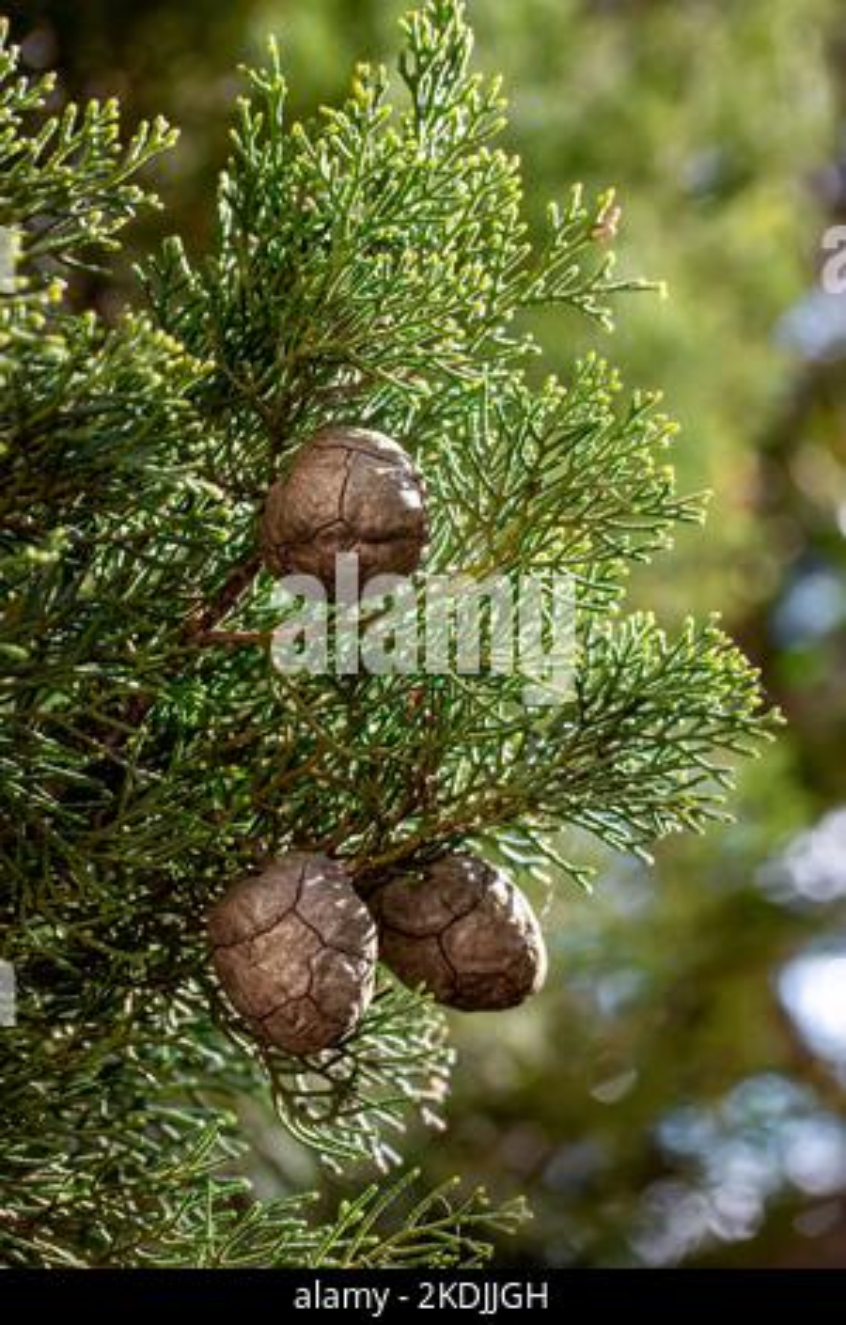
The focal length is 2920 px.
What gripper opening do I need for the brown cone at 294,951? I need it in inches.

1.0 inches.

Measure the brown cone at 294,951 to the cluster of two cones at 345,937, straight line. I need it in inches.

0.3 inches.

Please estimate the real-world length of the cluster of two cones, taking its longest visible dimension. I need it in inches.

2.1 inches.

